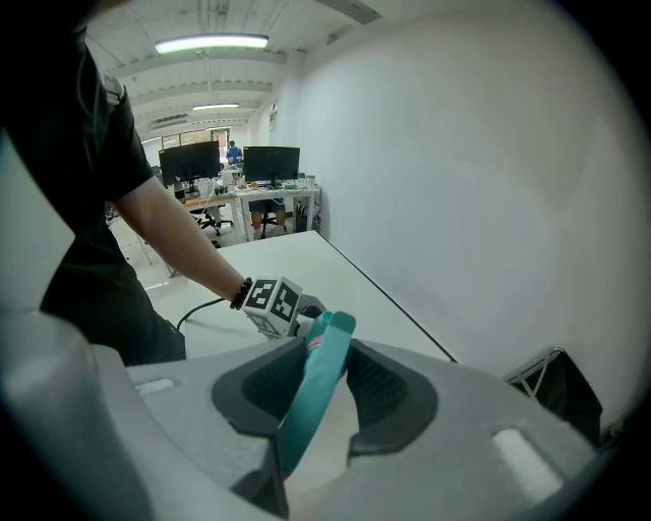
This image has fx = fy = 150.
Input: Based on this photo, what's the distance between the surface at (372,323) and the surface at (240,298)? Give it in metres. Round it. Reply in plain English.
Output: Around 0.36 m.
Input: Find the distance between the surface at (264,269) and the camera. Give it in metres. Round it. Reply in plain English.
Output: Maybe 0.55 m.
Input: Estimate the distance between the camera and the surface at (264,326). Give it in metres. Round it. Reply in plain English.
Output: Somewhere near 0.24 m.
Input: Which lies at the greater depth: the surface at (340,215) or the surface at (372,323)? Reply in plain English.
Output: That's the surface at (340,215).
